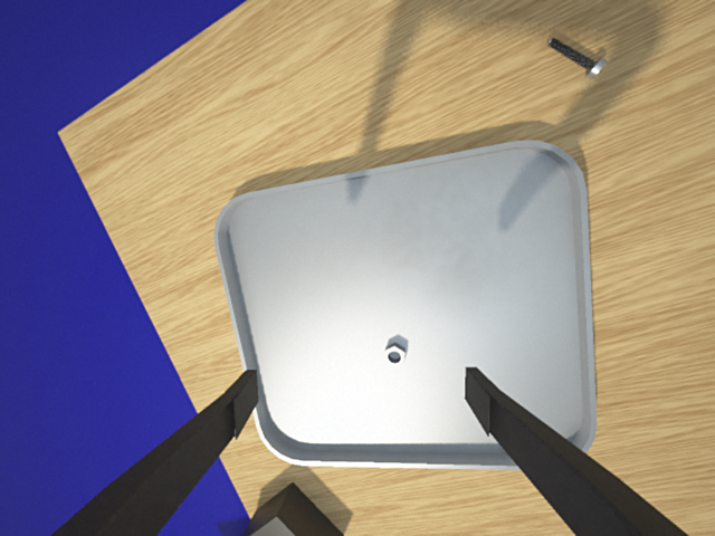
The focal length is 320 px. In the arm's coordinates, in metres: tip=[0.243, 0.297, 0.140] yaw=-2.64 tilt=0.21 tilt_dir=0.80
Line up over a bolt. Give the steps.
Bolt: pixel (578, 58)
Going straight down, the gripper lands at: (384, 318)
Gap right in the picture ≈ 0.120 m
Gap up in the picture ≈ 0.175 m
Picture right, in the arm's axes = (cos(yaw), sin(yaw)) = (cos(-2.64), sin(-2.64)) = (-0.877, -0.481)
Picture up, in the arm's axes = (-sin(yaw), cos(yaw)) = (0.481, -0.877)
Move = gap right × picture right + gap up × picture up = 0.120 × (-0.877, -0.481) + 0.175 × (0.481, -0.877) = (-0.021, -0.211) m
Target = tip + move = (0.243, 0.297) + (-0.021, -0.211) = (0.222, 0.086) m
Distance to move = √((-0.021)² + (-0.211)²) = 0.212 m
Lined up already (within 0.02 m)? 0.212 ≥ 0.02, so no
